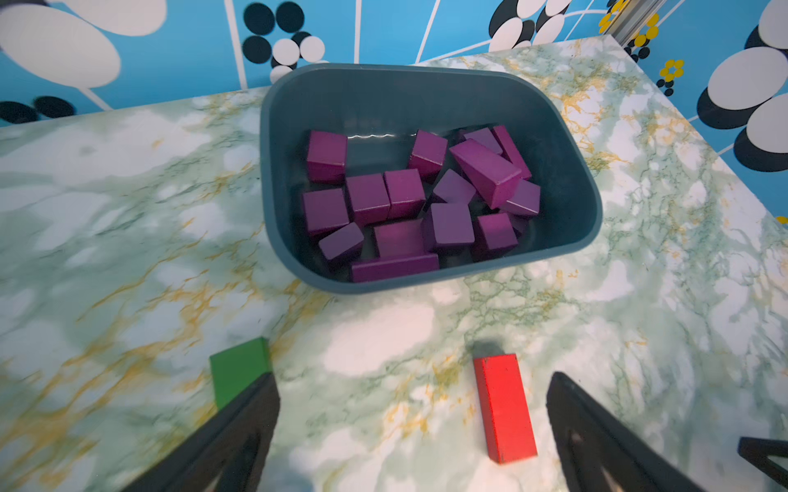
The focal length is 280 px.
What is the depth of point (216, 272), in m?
0.19
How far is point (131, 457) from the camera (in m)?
0.15
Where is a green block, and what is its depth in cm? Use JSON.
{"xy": [238, 370], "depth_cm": 16.4}
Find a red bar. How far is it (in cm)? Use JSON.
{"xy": [505, 412], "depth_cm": 19.1}
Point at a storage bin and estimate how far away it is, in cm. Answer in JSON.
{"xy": [545, 141], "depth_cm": 26.1}
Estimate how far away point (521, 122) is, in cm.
27.7
